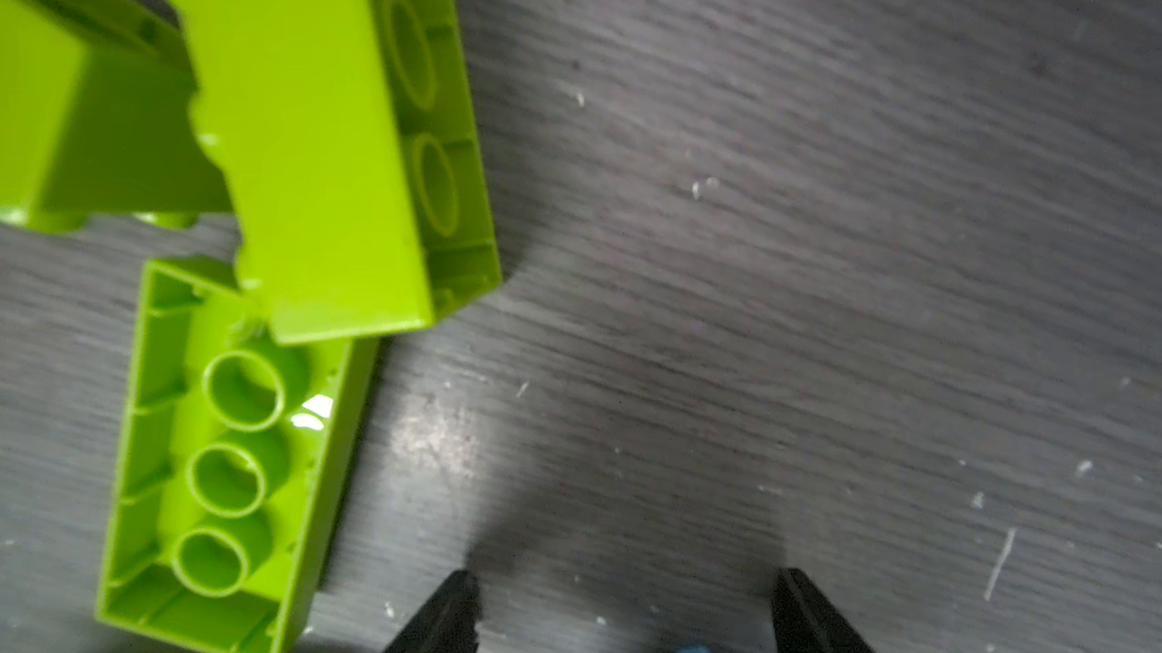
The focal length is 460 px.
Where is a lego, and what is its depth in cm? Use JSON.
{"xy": [312, 2], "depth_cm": 4.6}
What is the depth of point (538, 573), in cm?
9.7
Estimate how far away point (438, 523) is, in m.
0.09
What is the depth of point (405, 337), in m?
0.09
